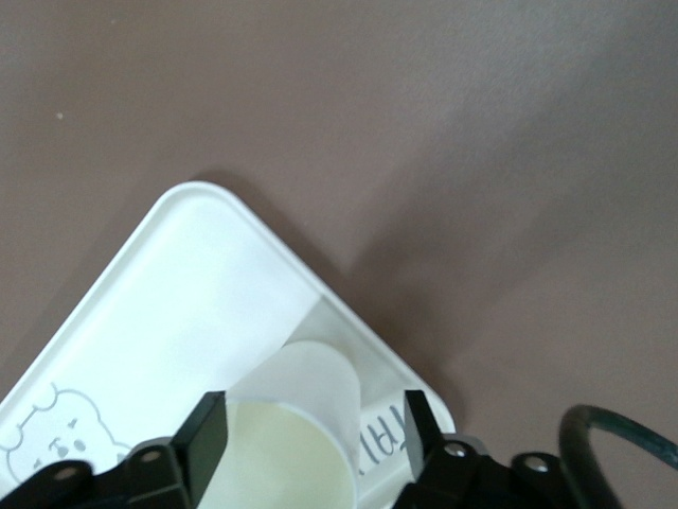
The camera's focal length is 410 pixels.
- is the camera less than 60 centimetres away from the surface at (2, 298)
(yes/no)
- yes
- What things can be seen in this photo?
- A white tray with a cartoon drawing, a white cup, black gripper jaws and a dark cable
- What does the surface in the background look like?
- It is a plain, smooth, brownish-grey surface with some soft shadows on it.
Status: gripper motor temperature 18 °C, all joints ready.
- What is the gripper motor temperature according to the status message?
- 18 °C
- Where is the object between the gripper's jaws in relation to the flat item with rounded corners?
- The white cup is on or just above the white tray.
